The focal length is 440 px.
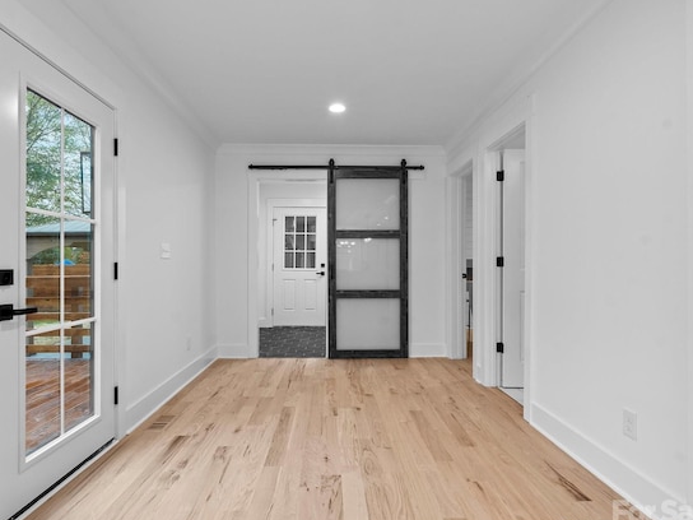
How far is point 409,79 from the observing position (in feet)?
10.6

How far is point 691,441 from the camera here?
5.19 feet

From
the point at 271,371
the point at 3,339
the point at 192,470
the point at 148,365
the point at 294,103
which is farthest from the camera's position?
the point at 271,371

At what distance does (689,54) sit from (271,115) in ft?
10.1

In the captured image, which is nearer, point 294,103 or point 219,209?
point 294,103

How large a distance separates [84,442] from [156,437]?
460mm

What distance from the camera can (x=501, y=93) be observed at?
11.1 feet

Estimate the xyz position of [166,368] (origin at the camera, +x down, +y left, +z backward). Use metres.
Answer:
(0.85, 1.41, -3.38)

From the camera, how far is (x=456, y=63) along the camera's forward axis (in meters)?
3.00

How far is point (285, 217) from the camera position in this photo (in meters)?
7.69

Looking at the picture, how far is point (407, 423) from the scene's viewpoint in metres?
2.91

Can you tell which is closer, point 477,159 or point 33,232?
point 33,232

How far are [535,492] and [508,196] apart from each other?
244cm

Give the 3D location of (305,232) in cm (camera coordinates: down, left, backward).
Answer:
(-48, 73, -771)

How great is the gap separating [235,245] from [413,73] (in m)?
2.78

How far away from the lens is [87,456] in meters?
2.26

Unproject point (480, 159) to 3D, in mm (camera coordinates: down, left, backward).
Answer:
(-873, -1173, -3894)

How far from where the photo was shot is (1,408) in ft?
5.51

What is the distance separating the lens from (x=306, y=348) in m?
5.70

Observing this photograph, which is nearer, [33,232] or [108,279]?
[33,232]

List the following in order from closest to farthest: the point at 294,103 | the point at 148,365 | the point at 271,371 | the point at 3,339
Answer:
the point at 3,339 → the point at 148,365 → the point at 294,103 → the point at 271,371

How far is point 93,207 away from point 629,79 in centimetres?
275

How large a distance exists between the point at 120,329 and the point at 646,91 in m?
2.97
